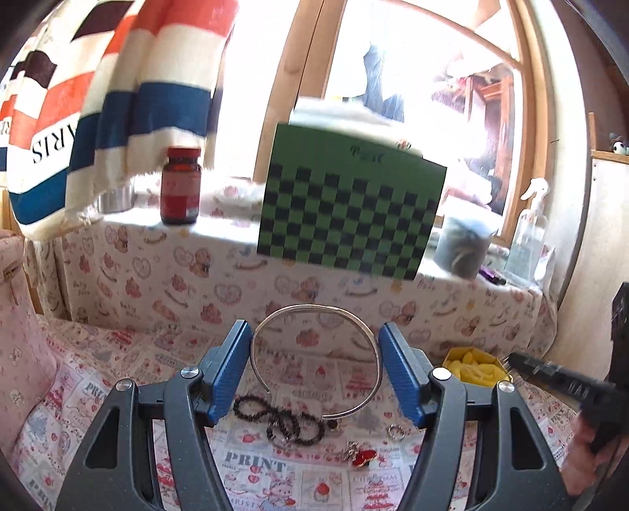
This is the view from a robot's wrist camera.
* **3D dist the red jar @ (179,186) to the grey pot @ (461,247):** 0.388 meters.
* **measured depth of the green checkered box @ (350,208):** 0.223 meters.
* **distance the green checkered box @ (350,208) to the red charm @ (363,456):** 0.240 meters.
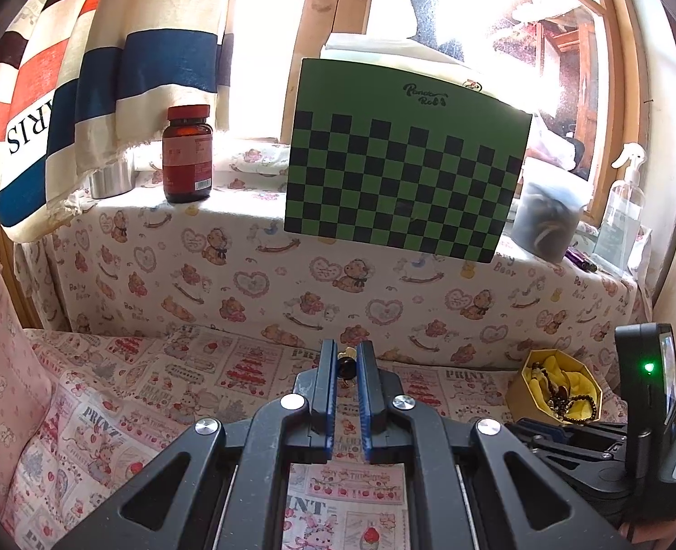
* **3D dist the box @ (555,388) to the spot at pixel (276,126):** 0.504 meters.
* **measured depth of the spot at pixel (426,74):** 0.169 meters.
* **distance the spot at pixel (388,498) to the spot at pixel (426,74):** 0.326 meters.
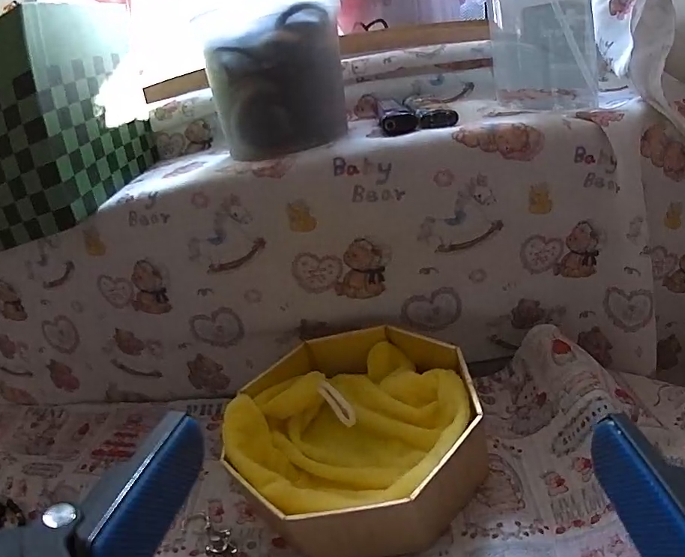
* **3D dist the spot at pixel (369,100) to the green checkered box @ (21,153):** 0.239 meters.
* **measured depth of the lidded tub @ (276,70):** 0.233 meters.
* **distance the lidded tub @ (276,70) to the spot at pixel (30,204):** 0.162 meters.
